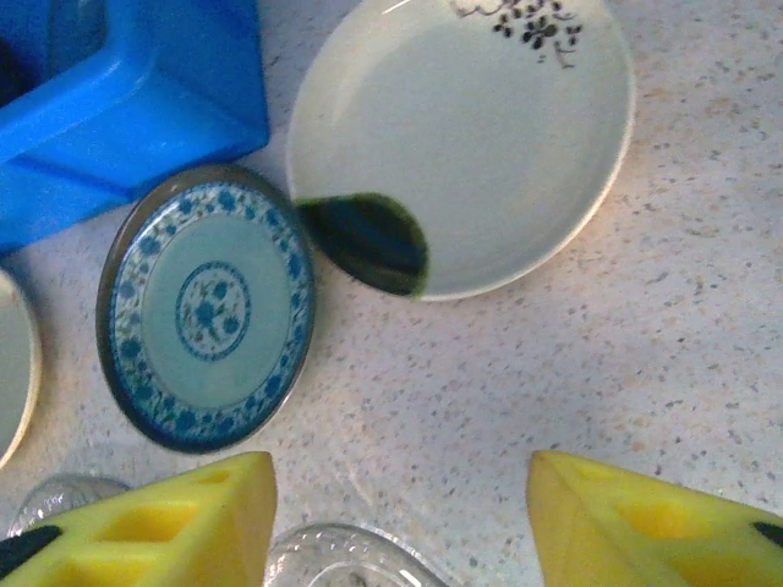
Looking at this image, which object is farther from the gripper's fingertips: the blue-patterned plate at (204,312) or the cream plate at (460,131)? blue-patterned plate
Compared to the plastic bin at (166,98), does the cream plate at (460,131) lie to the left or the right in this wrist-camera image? right
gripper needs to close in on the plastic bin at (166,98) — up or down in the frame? up
